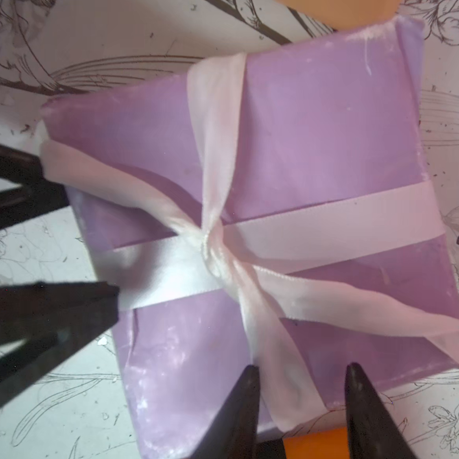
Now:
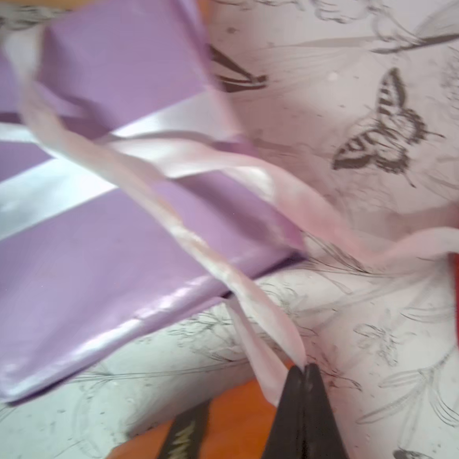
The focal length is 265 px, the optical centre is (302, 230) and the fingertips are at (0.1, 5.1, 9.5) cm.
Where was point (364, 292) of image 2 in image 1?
[450, 376]
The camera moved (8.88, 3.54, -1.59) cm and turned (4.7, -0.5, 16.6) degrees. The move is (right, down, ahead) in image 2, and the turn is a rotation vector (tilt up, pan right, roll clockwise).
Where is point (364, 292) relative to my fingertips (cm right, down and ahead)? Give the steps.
Same point in image 1: (450, 376)
Lens distortion: small
Corrected for the turn = (450, 376) rotated by (-4.7, 0.5, -16.6) degrees = (500, 354)
Disparity in x = 500 - 364 = 136 px
Pixels from centre = 500 - 302 = 198 px
Depth = (focal length * move right - pixels from centre * move ahead) / disparity = (265 * 8.88 - 198 * (-1.59)) / 136 = (2353.2 - (-314.82)) / 136 = 2668.02 / 136 = 19.6 cm
Right of the camera ~ 4.6 cm
Down from the camera ~ 4.3 cm
Offset = (right, down, depth) - fingertips = (4.6, 4.3, 19.6) - (0.1, 5.1, 9.5) = (4.5, -0.8, 10.1) cm
Between the fingers? no
